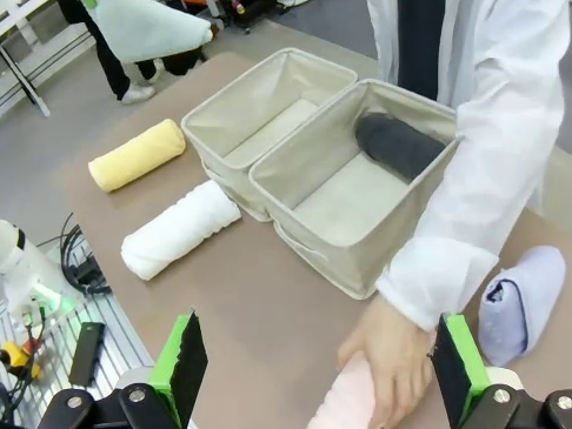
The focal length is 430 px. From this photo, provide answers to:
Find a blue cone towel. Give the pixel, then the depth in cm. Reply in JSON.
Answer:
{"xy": [521, 303], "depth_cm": 39.0}

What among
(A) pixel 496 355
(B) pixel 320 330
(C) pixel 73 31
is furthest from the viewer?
(C) pixel 73 31

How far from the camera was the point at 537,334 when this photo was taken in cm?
45.3

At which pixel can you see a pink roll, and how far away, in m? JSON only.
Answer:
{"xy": [343, 420], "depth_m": 0.453}

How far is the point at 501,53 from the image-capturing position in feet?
1.43

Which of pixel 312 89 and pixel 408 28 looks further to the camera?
pixel 312 89

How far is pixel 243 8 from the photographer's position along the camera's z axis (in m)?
2.93

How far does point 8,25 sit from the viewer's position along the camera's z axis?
2.78 metres

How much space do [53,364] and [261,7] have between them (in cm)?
288.2

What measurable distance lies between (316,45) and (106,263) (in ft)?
7.46

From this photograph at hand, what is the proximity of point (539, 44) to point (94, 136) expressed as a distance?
2.89 metres

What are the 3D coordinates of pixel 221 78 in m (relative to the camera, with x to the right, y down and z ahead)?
(-0.168, -0.354, 1.068)

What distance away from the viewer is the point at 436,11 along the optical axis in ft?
1.85

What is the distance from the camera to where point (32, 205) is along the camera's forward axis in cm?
251.8

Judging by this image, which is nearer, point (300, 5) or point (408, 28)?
point (408, 28)

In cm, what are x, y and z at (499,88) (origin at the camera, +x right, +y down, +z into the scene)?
(24.2, -14.2, 43.0)

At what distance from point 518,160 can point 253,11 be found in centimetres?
297.4

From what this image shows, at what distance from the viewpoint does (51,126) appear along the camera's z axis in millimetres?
3101

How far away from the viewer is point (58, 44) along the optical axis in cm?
369.9
